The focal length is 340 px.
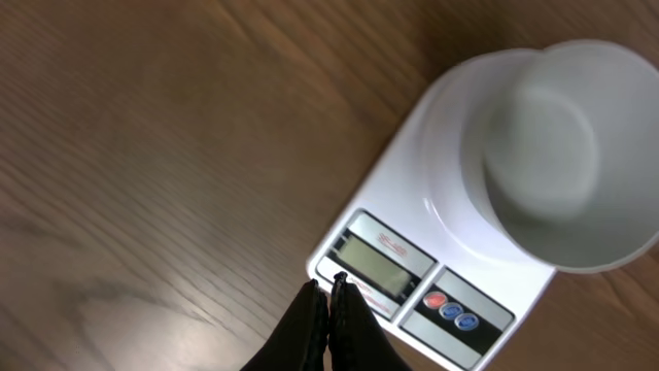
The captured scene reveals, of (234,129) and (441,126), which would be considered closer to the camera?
(441,126)

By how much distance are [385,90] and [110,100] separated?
19.1 cm

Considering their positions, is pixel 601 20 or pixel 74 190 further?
pixel 601 20

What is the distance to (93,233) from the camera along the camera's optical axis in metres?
0.227

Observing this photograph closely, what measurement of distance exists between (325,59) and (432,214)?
13.3 cm

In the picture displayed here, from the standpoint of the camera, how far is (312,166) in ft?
0.789

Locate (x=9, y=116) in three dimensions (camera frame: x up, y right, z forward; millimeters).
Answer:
(46, -213, 219)

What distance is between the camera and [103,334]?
231 mm

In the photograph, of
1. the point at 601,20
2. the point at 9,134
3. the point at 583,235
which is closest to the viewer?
the point at 583,235

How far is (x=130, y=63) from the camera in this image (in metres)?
0.225

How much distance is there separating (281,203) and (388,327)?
116 millimetres

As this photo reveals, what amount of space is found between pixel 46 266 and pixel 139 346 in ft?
0.273

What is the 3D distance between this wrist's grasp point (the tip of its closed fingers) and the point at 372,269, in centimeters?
13.9

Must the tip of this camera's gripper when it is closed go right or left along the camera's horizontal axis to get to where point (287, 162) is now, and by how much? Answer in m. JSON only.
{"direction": "left", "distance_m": 0.031}

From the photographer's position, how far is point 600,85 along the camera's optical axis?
18.7cm

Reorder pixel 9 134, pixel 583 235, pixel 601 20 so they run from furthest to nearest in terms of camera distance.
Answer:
pixel 601 20 > pixel 9 134 > pixel 583 235

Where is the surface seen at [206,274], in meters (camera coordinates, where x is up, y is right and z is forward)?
(-0.062, -0.089, 0.236)

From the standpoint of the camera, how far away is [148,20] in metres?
0.226

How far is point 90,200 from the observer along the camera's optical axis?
226mm

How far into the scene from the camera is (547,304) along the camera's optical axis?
0.263 m

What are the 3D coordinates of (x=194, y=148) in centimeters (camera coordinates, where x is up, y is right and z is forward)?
(2.6, -9.6, 23.2)

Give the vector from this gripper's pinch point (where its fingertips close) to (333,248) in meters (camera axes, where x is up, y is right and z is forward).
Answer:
(-0.008, 0.002, 0.131)

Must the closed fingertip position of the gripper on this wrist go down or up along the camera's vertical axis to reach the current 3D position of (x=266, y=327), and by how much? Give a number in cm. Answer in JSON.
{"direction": "down", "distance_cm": 6.8}

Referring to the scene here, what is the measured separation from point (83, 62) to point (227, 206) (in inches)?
5.33

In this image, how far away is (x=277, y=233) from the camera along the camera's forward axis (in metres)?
0.240

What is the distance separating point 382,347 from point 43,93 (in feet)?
0.895
